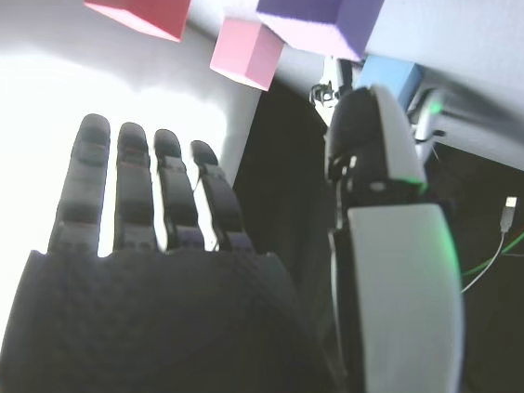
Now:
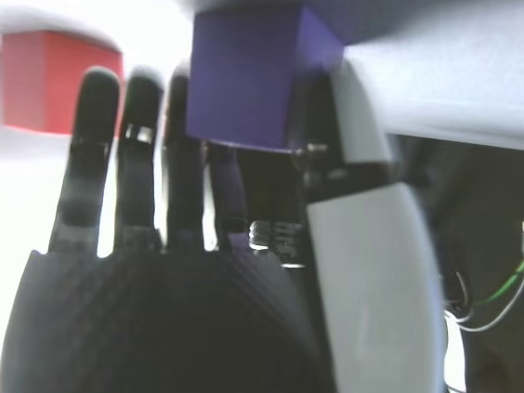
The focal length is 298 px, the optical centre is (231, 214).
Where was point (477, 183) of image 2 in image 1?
[477, 197]
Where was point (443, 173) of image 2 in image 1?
[448, 181]
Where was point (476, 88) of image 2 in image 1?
[490, 52]
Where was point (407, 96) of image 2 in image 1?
[431, 61]
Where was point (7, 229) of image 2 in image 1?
[38, 123]
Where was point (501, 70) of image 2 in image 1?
[511, 22]
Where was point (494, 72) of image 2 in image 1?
[506, 24]
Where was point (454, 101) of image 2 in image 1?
[471, 74]
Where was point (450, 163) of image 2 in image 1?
[456, 173]
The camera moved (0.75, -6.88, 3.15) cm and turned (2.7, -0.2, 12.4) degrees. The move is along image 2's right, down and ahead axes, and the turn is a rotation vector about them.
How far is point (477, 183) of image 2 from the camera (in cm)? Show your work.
Match in image 1: (477, 197)
Lens distortion: too large to triangulate
Depth by eye ≈ 71.1 cm
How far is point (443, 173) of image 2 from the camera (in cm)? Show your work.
Match in image 1: (448, 181)
Lens distortion: too large to triangulate
Depth by eye ≈ 74.6 cm
